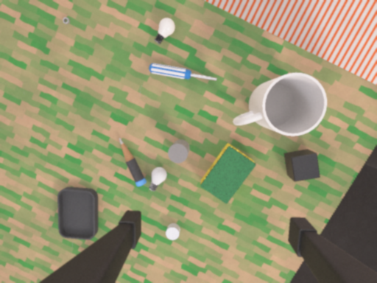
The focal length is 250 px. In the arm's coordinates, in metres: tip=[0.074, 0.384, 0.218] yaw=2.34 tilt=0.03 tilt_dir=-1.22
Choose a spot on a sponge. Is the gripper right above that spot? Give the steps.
Sponge: pixel (227, 173)
Going straight down, the gripper lands at: (209, 147)
Offset right in the picture ≈ 0.030 m
Offset up in the picture ≈ -0.038 m
Picture right, in the arm's axes = (cos(yaw), sin(yaw)) = (cos(2.34), sin(2.34)) = (-0.696, 0.718)
Picture up, in the arm's axes = (-sin(yaw), cos(yaw)) = (-0.718, -0.696)
Move = offset right * picture right + offset up * picture up = 0.030 * (-0.696, 0.718) + (-0.038) * (-0.718, -0.696) = (0.006, 0.048) m
New position = tip + move = (0.074, 0.384) + (0.006, 0.048) = (0.080, 0.432) m
Distance to move = sqrt(0.006^2 + 0.048^2) = 0.048 m
Lined up (within 0.02 m)? 0.048 >= 0.02, so no
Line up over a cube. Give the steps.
Cube: pixel (302, 165)
Going straight down, the gripper lands at: (209, 147)
Offset right in the picture ≈ 0.149 m
Offset up in the picture ≈ -0.017 m
Picture right, in the arm's axes = (cos(yaw), sin(yaw)) = (cos(2.34), sin(2.34)) = (-0.696, 0.718)
Picture up, in the arm's axes = (-sin(yaw), cos(yaw)) = (-0.718, -0.696)
Move = offset right * picture right + offset up * picture up = 0.149 * (-0.696, 0.718) + (-0.017) * (-0.718, -0.696) = (-0.091, 0.119) m
New position = tip + move = (0.074, 0.384) + (-0.091, 0.119) = (-0.017, 0.503) m
Distance to move = sqrt((-0.091)^2 + 0.119^2) = 0.150 m
Already lined up (within 0.02 m)? 0.150 >= 0.02, so no
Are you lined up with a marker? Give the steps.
Marker: pixel (133, 166)
Going straight down, the gripper lands at: (209, 147)
Offset right in the picture ≈ -0.136 m
Offset up in the picture ≈ -0.035 m
Picture right, in the arm's axes = (cos(yaw), sin(yaw)) = (cos(2.34), sin(2.34)) = (-0.696, 0.718)
Picture up, in the arm's axes = (-sin(yaw), cos(yaw)) = (-0.718, -0.696)
Move = offset right * picture right + offset up * picture up = -0.136 * (-0.696, 0.718) + (-0.035) * (-0.718, -0.696) = (0.120, -0.073) m
New position = tip + move = (0.074, 0.384) + (0.120, -0.073) = (0.194, 0.311) m
Distance to move = sqrt(0.120^2 + (-0.073)^2) = 0.140 m
Lined up (within 0.02 m)? 0.140 >= 0.02, so no
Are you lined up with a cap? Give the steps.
Cap: pixel (173, 231)
Going straight down, the gripper lands at: (209, 147)
Offset right in the picture ≈ -0.062 m
Offset up in the picture ≈ -0.157 m
Picture right, in the arm's axes = (cos(yaw), sin(yaw)) = (cos(2.34), sin(2.34)) = (-0.696, 0.718)
Picture up, in the arm's axes = (-sin(yaw), cos(yaw)) = (-0.718, -0.696)
Move = offset right * picture right + offset up * picture up = -0.062 * (-0.696, 0.718) + (-0.157) * (-0.718, -0.696) = (0.156, 0.065) m
New position = tip + move = (0.074, 0.384) + (0.156, 0.065) = (0.230, 0.449) m
Distance to move = sqrt(0.156^2 + 0.065^2) = 0.169 m
Lined up (within 0.02 m)? 0.169 >= 0.02, so no
